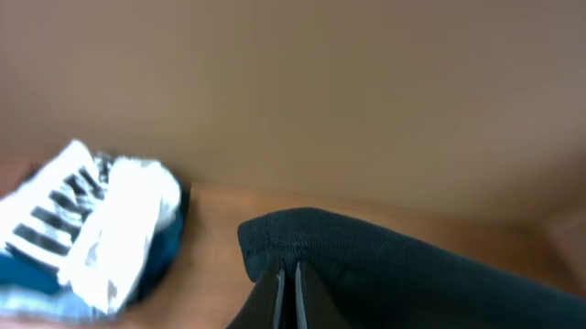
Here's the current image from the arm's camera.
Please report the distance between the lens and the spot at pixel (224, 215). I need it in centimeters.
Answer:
The camera is 65.2 cm from the spot at pixel (224, 215).
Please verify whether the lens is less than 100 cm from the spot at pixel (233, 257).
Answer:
Yes.
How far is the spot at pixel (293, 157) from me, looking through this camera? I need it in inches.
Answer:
Roughly 24.5 in.
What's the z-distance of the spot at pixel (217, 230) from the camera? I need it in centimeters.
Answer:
Approximately 62.3 cm.
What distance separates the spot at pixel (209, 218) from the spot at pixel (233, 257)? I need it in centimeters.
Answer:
Close to 10.1 cm.
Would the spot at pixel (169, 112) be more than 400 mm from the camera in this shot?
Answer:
Yes.
